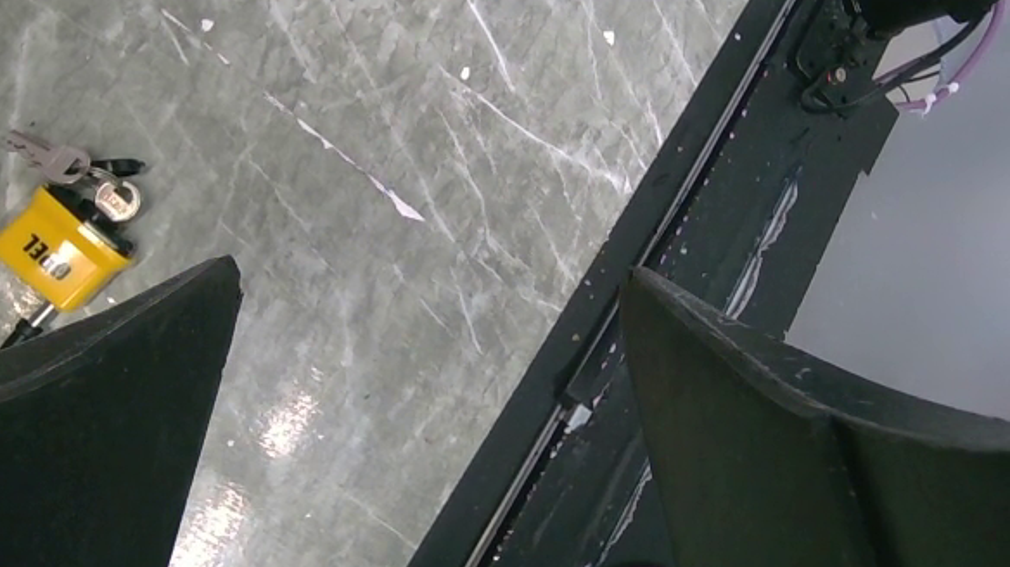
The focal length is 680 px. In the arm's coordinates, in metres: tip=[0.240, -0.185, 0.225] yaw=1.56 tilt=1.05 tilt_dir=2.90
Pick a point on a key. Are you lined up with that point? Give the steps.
Key: at (63, 165)
Going straight down, the gripper lands at: (290, 282)
Offset right in the picture ~ -0.104 m
Offset up in the picture ~ 0.049 m
Picture right, in the arm's axes = (cos(yaw), sin(yaw)) = (cos(1.56), sin(1.56)) = (0.011, 1.000)
Picture up, in the arm's axes = (-sin(yaw), cos(yaw)) = (-1.000, 0.011)
Move = offset right * picture right + offset up * picture up = -0.104 * (0.011, 1.000) + 0.049 * (-1.000, 0.011) = (-0.050, -0.103) m
New position = tip + move = (0.240, -0.185) + (-0.050, -0.103) = (0.190, -0.288) m
Length of the move = sqrt((-0.050)**2 + (-0.103)**2) = 0.114 m
Lined up (within 0.02 m)? 0.114 >= 0.02, so no
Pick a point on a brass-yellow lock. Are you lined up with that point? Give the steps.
Brass-yellow lock: at (63, 254)
Going straight down, the gripper lands at: (290, 282)
Offset right in the picture ~ -0.100 m
Offset up in the picture ~ 0.010 m
Picture right, in the arm's axes = (cos(yaw), sin(yaw)) = (cos(1.56), sin(1.56)) = (0.011, 1.000)
Picture up, in the arm's axes = (-sin(yaw), cos(yaw)) = (-1.000, 0.011)
Move = offset right * picture right + offset up * picture up = -0.100 * (0.011, 1.000) + 0.010 * (-1.000, 0.011) = (-0.011, -0.100) m
New position = tip + move = (0.240, -0.185) + (-0.011, -0.100) = (0.229, -0.285) m
Length of the move = sqrt((-0.011)**2 + (-0.100)**2) = 0.101 m
Lined up (within 0.02 m)? 0.101 >= 0.02, so no
